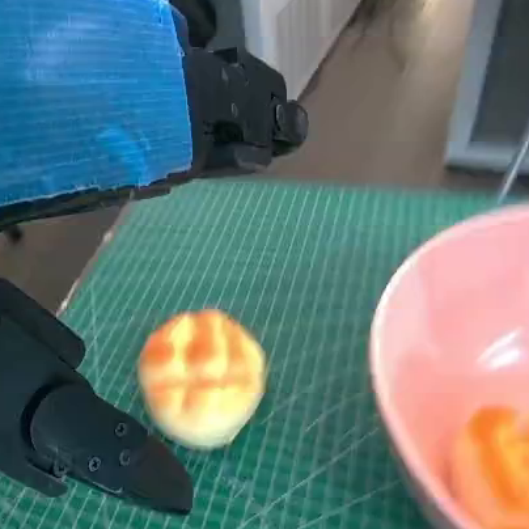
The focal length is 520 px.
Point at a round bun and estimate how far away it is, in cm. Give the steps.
Location: (202, 377)
Opposite edges: (159, 429), (240, 324)
Size in pixels = √((240 − 159)² + (429 − 324)²) = 133 px
Real size ≈ 7.7 cm
Depth = focal length × real size / size in pixels = 520 × 7.7 / 133 = 30.1 cm
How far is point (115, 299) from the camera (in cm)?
40.0
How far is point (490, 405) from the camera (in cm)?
27.9
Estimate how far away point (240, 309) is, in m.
0.373
